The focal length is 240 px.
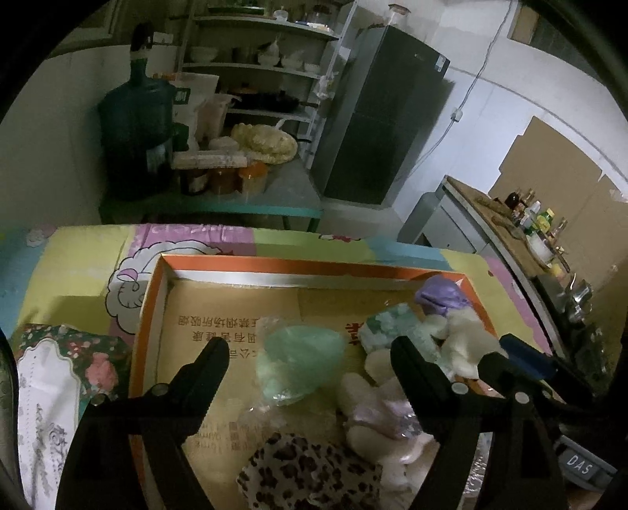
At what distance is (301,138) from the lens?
1.655m

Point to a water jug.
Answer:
(134, 130)

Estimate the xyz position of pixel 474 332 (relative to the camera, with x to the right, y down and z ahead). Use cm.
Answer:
(11.7, 4.2, 14.1)

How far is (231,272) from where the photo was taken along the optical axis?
170 mm

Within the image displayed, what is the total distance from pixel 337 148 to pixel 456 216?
40.07 inches

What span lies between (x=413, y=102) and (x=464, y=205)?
41.69 inches

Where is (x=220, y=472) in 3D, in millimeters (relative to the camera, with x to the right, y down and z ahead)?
(-51, 112, 96)

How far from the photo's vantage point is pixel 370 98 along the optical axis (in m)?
1.247

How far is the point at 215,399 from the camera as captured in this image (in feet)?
0.410

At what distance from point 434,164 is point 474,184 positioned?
42.8 cm

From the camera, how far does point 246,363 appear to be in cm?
14.6

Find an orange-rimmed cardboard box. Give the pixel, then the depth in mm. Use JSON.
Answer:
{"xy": [275, 268], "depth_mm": 176}

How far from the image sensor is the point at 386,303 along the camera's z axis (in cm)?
21.3

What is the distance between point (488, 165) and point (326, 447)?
1729 millimetres

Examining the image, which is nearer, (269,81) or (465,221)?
(465,221)

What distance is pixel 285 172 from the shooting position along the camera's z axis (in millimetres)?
934

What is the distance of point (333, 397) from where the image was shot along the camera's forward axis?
145 millimetres

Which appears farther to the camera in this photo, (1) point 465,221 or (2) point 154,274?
(1) point 465,221

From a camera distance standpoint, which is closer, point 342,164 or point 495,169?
point 495,169

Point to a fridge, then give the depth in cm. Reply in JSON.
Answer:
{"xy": [377, 118], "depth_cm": 138.2}

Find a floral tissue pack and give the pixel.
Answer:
(59, 373)
